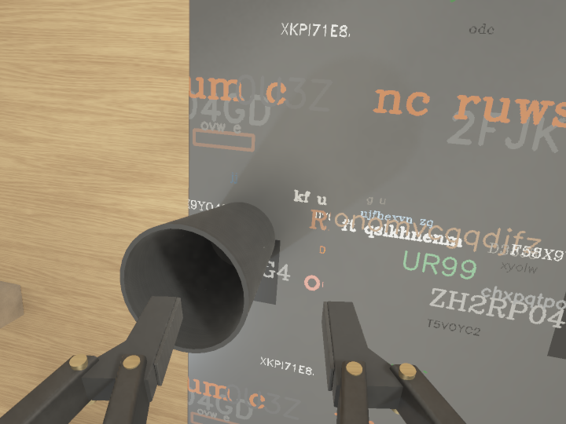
[request] So how far is the cup at (201, 271) from the spot at (19, 35) in inches? A rough figure will do.
[reply] About 55 inches apart.
[request] Less than 8 inches from the camera: is that where the cup at (201, 271) is? Yes or no?
[reply] no
[request] Please report the distance between the lens and the spot at (450, 125). Use inches. A rough figure will do.
[reply] The camera is 12 inches from the spot at (450, 125).
